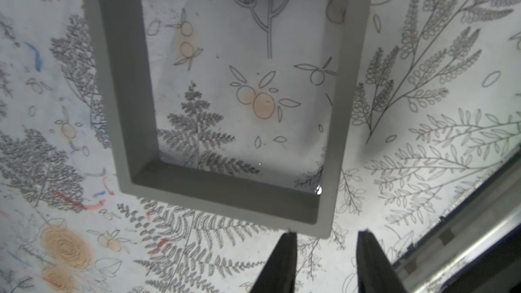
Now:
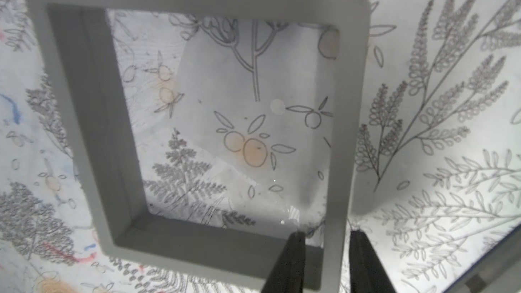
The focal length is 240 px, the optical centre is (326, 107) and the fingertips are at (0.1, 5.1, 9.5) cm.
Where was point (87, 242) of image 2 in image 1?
[97, 189]
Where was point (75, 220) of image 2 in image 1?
[87, 167]
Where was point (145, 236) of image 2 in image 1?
[159, 178]
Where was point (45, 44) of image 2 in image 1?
out of view
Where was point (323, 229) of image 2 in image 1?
[320, 177]
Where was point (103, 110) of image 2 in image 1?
[127, 59]
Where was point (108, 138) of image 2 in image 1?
[130, 85]
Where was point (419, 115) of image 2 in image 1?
[407, 76]
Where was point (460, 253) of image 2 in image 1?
[435, 201]
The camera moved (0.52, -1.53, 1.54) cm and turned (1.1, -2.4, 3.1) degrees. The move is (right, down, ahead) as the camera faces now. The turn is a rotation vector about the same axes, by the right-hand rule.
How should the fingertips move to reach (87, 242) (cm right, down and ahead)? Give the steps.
Same point in image 1: (97, 189)
Lens distortion: small
Corrected for the turn = (97, 189) rotated by (-1.1, 2.4, -3.1) degrees = (119, 203)
Disparity in y = 203 - 242 = -39 px
Pixels from centre = 203 - 107 = 96 px
Depth = (focal length * move down - pixels from centre * move ahead) / disparity = (240 * (-1.53) - 96 * 1.54) / (-39) = (-367.2 - 147.84) / (-39) = -515.04 / (-39) = 13.2 cm
Right of the camera: about -13.2 cm
Down from the camera: about 6.9 cm
Offset = (right, down, depth) - fingertips = (-13.2, 6.9, 13.2) - (0.1, 5.1, 9.5) = (-13.3, 1.8, 3.7) cm
Between the fingers? no
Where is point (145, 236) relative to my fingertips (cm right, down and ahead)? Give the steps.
Same point in image 1: (159, 178)
Lens distortion: small
Corrected for the turn = (159, 178) rotated by (-1.1, 2.4, -3.1) degrees = (177, 190)
Disparity in y = 190 - 236 = -46 px
Pixels from centre = 190 - 107 = 83 px
Depth = (focal length * move down - pixels from centre * move ahead) / disparity = (240 * (-1.53) - 83 * 1.54) / (-46) = (-367.2 - 127.82) / (-46) = -495.02 / (-46) = 10.8 cm
Right of the camera: about -8.2 cm
Down from the camera: about 5.4 cm
Offset = (right, down, depth) - fingertips = (-8.2, 5.4, 10.8) - (0.1, 5.1, 9.5) = (-8.3, 0.3, 1.3) cm
Between the fingers? no
